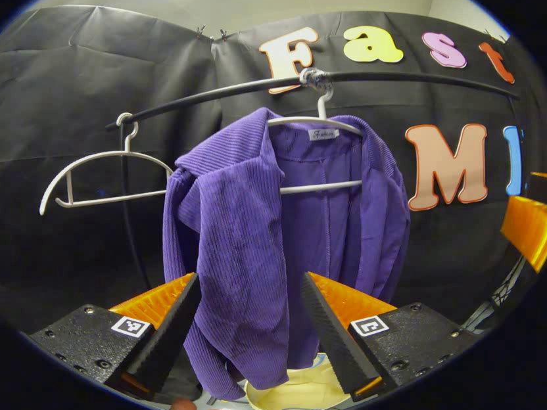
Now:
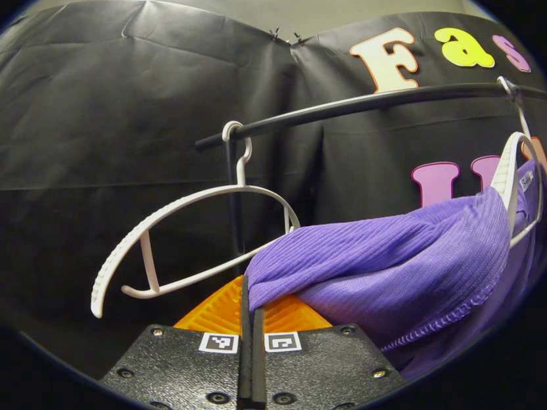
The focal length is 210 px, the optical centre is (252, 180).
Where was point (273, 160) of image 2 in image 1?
[173, 138]
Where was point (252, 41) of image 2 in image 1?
[175, 40]
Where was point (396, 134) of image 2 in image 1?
hidden
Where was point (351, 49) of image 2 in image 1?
[260, 46]
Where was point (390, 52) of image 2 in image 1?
[292, 49]
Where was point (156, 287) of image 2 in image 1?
[71, 202]
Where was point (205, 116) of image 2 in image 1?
[119, 106]
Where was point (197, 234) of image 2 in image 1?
[108, 191]
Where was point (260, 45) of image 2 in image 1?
[182, 43]
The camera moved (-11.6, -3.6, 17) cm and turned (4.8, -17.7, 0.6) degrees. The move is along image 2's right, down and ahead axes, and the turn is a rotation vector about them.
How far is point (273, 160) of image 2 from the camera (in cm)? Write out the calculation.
Match in image 1: (173, 138)
Lens distortion: too large to triangulate
Depth ≈ 53.9 cm
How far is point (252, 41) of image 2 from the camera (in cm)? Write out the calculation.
Match in image 1: (175, 40)
Lens distortion: too large to triangulate
Depth ≈ 63.9 cm
